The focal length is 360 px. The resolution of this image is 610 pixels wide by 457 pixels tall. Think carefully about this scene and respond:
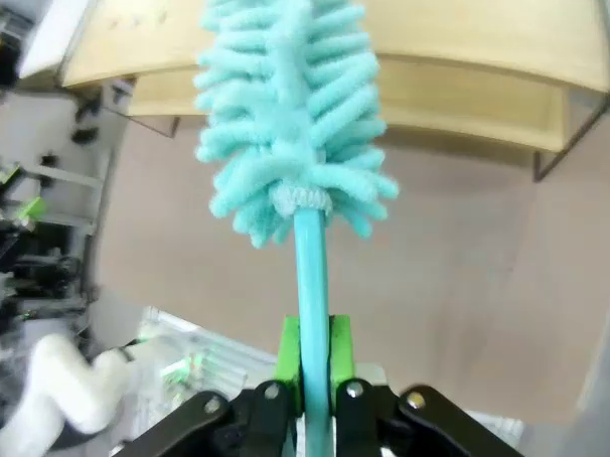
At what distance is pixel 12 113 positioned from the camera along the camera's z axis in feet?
10.102

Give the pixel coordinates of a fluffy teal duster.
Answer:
(290, 113)

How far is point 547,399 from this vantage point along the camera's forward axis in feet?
1.627

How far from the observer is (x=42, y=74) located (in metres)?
1.340

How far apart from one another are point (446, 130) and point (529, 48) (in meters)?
0.198

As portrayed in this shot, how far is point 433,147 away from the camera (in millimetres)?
619

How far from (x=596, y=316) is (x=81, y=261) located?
248.3cm

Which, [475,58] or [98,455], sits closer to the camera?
[475,58]

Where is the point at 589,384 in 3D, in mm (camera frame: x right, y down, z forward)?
(512, 275, 468)

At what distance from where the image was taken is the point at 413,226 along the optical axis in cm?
62.1

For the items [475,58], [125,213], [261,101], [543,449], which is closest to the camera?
[261,101]

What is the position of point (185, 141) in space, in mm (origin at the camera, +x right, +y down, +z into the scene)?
(-285, -210, 827)

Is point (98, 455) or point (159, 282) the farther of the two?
point (98, 455)

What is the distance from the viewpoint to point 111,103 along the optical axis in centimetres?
223.5

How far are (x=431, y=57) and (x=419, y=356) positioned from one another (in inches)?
19.28

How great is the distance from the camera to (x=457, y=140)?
0.604m

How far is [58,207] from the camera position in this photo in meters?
2.355

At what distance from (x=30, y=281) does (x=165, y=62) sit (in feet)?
7.657
